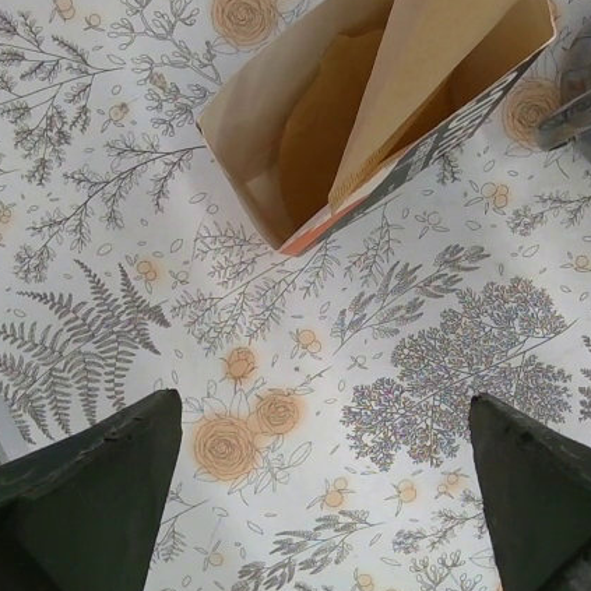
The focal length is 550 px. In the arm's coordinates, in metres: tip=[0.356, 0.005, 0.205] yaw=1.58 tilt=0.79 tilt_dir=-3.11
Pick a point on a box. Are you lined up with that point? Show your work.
Box: at (474, 42)
Spot straight below the gripper: (333, 340)
Error right in the picture ≈ 0.048 m
Error up in the picture ≈ 0.114 m
Picture right, in the arm's axes = (cos(yaw), sin(yaw)) = (cos(1.58), sin(1.58)) = (-0.009, 1.000)
Picture up, in the arm's axes = (-sin(yaw), cos(yaw)) = (-1.000, -0.009)
Move = error right · picture right + error up · picture up = 0.048 · (-0.009, 1.000) + 0.114 · (-1.000, -0.009) = (-0.114, 0.047) m
New position = tip + move = (0.356, 0.005) + (-0.114, 0.047) = (0.242, 0.052) m
Length of the move = √((-0.114)² + 0.047²) = 0.123 m
Lined up (within 0.02 m)? 0.123 ≥ 0.02, so no
